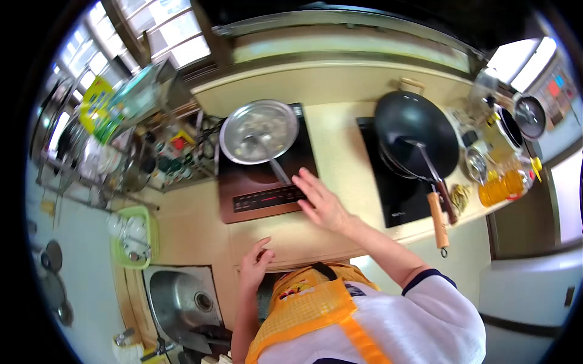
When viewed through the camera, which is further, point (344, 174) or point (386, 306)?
point (344, 174)

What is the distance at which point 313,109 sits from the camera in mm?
669

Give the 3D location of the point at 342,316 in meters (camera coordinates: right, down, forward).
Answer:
(0.039, 0.154, 0.194)

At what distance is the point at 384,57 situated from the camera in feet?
1.615

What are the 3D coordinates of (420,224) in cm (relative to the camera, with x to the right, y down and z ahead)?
(39.8, 11.6, 58.7)

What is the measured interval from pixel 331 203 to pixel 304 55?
0.493 metres

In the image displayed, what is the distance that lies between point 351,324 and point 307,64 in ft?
2.258

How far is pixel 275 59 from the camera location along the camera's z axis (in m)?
0.482

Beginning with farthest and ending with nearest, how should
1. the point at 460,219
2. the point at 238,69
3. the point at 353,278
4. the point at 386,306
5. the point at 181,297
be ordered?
the point at 181,297, the point at 460,219, the point at 238,69, the point at 353,278, the point at 386,306

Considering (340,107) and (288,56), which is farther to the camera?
(340,107)

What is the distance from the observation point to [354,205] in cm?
58.5

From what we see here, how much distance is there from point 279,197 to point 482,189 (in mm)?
885

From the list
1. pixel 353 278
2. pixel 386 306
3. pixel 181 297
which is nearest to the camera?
pixel 386 306

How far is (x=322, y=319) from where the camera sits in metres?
0.202

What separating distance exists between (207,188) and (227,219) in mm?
176

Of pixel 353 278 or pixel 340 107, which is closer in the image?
pixel 353 278

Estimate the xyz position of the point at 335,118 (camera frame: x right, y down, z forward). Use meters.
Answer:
(0.093, -0.282, 0.671)

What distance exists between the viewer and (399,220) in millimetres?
739

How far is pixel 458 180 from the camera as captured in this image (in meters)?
0.612

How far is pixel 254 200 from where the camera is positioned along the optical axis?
1.726ft

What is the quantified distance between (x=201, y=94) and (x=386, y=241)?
0.796m

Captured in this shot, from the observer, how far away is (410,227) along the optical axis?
586 millimetres

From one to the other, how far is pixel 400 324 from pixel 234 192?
1.716 feet
